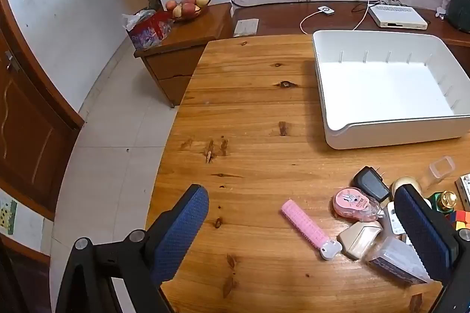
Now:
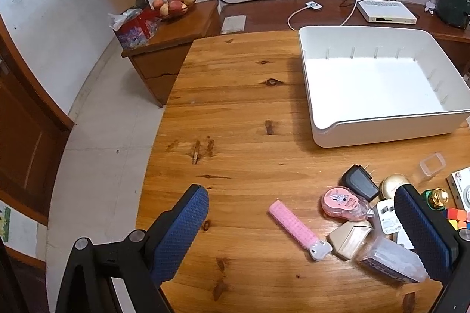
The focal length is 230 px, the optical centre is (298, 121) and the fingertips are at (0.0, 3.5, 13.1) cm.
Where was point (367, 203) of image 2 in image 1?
[377, 204]
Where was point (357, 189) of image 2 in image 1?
[368, 190]
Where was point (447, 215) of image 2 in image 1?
[455, 217]
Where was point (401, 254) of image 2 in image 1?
[409, 255]
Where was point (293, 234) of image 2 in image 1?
[305, 233]
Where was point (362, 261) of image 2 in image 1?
[371, 261]
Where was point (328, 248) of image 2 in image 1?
[338, 248]
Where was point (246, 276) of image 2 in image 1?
[255, 274]
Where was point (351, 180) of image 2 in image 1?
[363, 182]
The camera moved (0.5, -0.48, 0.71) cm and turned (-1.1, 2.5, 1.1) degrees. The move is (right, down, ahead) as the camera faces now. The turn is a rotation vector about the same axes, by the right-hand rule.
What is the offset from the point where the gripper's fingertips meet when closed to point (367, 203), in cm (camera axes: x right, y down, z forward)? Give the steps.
Same point in image 1: (377, 204)
Lens distortion: too large to triangulate
Depth ≈ 28.4 cm
Right of the camera ≈ 9.1 cm
Down from the camera ≈ 10.9 cm
From the fingertips = (right, down, depth) - fingertips = (9.1, 10.9, 28.4) - (0.0, 3.5, 13.1) = (9.1, 7.4, 15.3) cm
Would closing now pinch that exact spot? no
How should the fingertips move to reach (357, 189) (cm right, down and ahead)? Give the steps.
Same point in image 1: (368, 190)
Lens distortion: small
With the camera's turn undone = (368, 190) rotated by (1.1, -2.5, -1.1) degrees = (358, 183)
Parallax in y = 183 - 189 = -6 px, too small to triangulate
Depth ≈ 31.1 cm
Right of the camera ≈ 8.3 cm
Down from the camera ≈ 9.6 cm
From the fingertips = (right, down, depth) - fingertips = (8.3, 9.6, 31.1) - (0.0, 3.5, 13.1) = (8.3, 6.1, 18.0) cm
Would closing now pinch that exact spot? no
